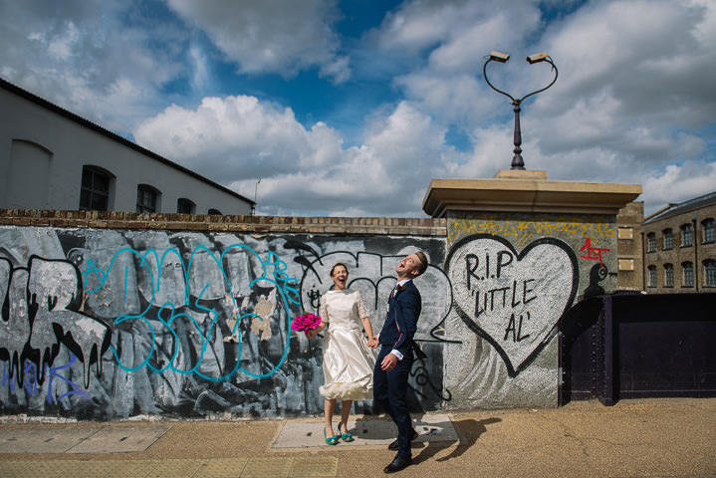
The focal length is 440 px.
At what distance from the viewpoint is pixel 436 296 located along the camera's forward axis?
198 inches

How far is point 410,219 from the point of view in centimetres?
507

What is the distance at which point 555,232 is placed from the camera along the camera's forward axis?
5.15 m

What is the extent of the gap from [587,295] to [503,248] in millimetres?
1133

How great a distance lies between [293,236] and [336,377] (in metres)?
1.70

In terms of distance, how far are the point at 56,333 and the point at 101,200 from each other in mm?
13345

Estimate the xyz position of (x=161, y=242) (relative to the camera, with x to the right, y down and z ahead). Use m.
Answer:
(-2.18, 0.04, 4.87)

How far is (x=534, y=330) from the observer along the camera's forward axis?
200 inches

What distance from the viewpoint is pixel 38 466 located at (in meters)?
3.68

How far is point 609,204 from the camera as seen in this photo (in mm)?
5090

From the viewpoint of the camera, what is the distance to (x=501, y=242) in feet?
16.7

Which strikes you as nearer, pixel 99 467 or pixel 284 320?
pixel 99 467

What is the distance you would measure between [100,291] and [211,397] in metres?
1.69

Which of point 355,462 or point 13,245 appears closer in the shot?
point 355,462

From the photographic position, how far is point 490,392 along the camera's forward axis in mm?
5008

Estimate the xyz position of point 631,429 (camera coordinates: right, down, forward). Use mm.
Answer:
(2731, 1902, 4375)

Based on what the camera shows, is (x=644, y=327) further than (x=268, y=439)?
Yes

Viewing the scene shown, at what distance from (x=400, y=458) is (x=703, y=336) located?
4.28 meters

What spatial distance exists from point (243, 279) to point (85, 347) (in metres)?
1.84

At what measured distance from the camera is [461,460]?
3.72 m

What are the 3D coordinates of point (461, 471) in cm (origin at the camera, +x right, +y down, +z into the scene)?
(83, 186, 351)
